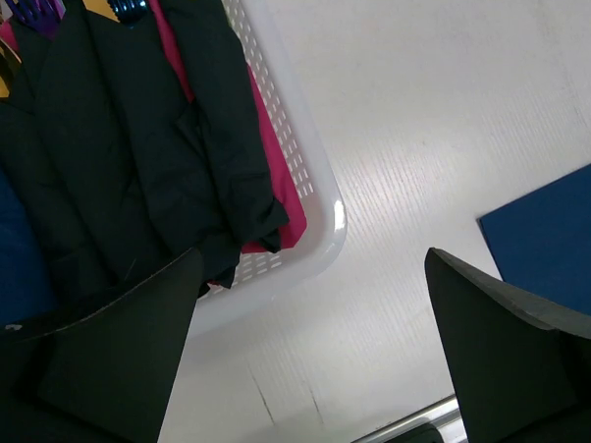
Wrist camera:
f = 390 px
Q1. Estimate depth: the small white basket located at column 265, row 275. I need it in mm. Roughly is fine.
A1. 244 millimetres

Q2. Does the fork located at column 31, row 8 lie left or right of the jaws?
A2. left

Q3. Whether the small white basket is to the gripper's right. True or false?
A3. false

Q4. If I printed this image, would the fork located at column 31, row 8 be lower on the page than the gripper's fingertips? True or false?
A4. false

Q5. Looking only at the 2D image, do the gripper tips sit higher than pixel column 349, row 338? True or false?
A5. true

